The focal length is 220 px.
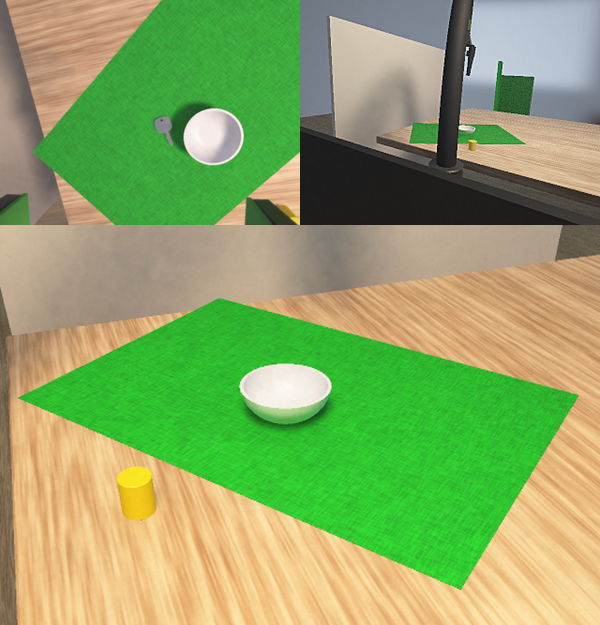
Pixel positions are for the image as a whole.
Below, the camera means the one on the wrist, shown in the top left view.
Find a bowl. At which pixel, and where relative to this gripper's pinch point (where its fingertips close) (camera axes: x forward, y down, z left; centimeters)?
(213,136), offset (24.0, -0.5, -10.3)

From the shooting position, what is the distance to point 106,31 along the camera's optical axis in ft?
1.059

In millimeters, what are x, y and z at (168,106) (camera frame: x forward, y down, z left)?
(333, -9, -28)

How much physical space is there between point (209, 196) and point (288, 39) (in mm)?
262

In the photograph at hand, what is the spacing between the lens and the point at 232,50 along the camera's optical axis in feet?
1.021

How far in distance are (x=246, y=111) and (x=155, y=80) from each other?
144 millimetres

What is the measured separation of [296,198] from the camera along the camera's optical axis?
339 millimetres

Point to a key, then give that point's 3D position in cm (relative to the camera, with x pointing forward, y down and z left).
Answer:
[164,127], at (33.5, 2.3, -2.2)

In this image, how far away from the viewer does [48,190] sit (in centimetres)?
72.5

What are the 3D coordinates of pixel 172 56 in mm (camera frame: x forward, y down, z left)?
(320, -83, -34)

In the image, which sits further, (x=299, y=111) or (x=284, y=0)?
(x=299, y=111)

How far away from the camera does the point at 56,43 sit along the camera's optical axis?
332 millimetres

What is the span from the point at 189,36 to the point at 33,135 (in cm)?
61.2

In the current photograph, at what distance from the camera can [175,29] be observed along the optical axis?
1.028ft

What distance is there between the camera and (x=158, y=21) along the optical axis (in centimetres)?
31.4

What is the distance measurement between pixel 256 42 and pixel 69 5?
27.6cm

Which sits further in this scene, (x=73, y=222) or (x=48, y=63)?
(x=73, y=222)

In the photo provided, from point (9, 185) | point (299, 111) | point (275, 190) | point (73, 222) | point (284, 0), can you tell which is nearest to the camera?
point (284, 0)

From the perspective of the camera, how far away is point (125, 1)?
1.028 feet
